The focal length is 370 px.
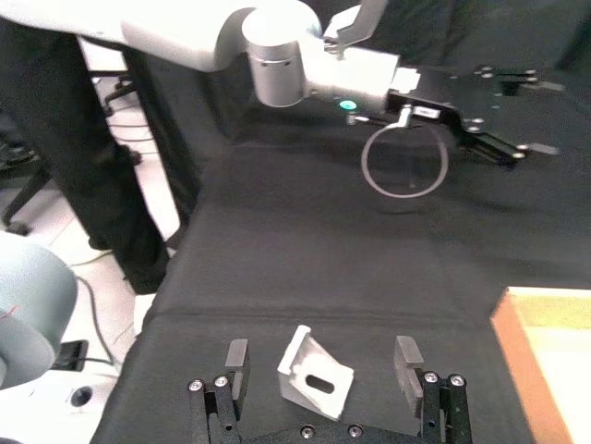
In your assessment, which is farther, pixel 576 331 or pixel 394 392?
pixel 576 331

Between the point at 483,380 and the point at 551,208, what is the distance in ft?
0.762

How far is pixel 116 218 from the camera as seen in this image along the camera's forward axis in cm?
80.1

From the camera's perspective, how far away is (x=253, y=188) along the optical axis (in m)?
0.426

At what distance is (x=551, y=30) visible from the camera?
727 mm

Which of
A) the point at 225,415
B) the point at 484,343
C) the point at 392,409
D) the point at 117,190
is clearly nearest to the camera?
the point at 225,415

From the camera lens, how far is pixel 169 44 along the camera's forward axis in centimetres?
32.8

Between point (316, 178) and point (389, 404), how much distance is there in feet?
0.862

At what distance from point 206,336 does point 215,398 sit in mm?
161

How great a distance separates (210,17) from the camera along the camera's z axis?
1.033 ft

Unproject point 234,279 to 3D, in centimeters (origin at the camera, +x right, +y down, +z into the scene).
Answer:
(-5.4, 5.1, 32.5)

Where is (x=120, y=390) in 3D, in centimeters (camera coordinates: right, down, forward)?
(-12.3, 11.8, 25.4)

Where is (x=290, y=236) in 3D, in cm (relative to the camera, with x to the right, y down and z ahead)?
(-0.4, 1.4, 36.6)

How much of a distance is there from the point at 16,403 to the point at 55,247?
2.038ft

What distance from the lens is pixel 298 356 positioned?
9.53 inches

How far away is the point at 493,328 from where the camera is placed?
0.926ft

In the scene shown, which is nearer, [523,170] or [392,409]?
[392,409]

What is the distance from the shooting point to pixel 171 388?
0.254 metres

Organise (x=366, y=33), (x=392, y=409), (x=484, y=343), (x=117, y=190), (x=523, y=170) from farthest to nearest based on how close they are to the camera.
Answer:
(x=117, y=190) → (x=523, y=170) → (x=366, y=33) → (x=484, y=343) → (x=392, y=409)

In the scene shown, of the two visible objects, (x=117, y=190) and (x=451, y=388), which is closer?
(x=451, y=388)

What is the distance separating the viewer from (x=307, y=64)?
1.121 feet

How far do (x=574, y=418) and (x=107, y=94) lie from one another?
213.5 cm

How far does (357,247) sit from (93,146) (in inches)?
23.29
